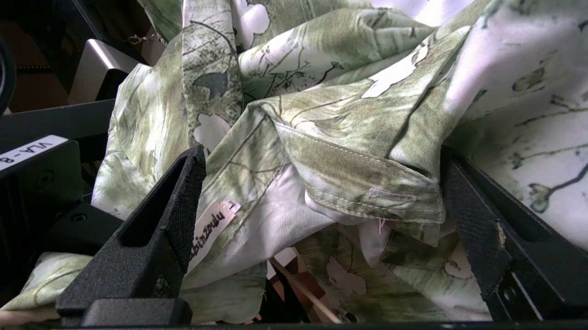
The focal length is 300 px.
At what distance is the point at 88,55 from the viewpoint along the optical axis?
0.407 metres

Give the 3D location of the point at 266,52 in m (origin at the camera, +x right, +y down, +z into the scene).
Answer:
(-0.019, -0.073, 0.189)

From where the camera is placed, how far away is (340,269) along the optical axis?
26.1 cm

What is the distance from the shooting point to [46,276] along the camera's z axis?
0.413 feet

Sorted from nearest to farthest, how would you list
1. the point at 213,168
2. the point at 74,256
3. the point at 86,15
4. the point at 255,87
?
the point at 74,256
the point at 213,168
the point at 255,87
the point at 86,15

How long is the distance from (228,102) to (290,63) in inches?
2.02

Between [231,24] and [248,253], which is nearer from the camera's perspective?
[248,253]

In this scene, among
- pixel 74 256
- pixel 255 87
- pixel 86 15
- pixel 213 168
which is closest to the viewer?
pixel 74 256

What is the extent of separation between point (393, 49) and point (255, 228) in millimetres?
118

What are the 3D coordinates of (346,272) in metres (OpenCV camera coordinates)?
(0.044, 0.093, 0.258)

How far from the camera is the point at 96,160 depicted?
33.9 centimetres

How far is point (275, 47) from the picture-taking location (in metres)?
0.183

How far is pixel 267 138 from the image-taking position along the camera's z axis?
0.180 meters

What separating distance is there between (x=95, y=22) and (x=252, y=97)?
346mm

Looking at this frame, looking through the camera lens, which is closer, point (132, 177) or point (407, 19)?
point (407, 19)

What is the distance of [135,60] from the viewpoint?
42.6cm

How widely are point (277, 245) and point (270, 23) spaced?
6.20 inches

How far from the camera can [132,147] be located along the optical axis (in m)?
0.236

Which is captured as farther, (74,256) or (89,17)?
(89,17)

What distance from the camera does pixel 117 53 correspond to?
409mm

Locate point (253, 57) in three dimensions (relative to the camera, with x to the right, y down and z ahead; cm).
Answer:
(-2.8, -7.3, 19.8)

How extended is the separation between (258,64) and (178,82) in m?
0.068

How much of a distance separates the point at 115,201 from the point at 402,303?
8.63 inches
